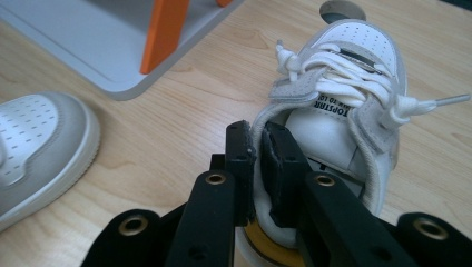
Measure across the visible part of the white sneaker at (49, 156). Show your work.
Real size ≈ 7.3 cm
Endpoints: (49, 92), (49, 203)
Apparent size = 203 − 92 = 111 px
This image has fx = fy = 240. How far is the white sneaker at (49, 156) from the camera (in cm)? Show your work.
Distance = focal length × real size ÷ apparent size = 240 × 7.3 ÷ 111 = 15.8 cm
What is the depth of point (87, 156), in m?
0.165
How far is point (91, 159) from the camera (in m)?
0.171
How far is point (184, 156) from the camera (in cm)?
18.2
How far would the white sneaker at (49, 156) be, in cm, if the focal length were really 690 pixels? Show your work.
Distance = focal length × real size ÷ apparent size = 690 × 7.3 ÷ 111 = 45.4 cm
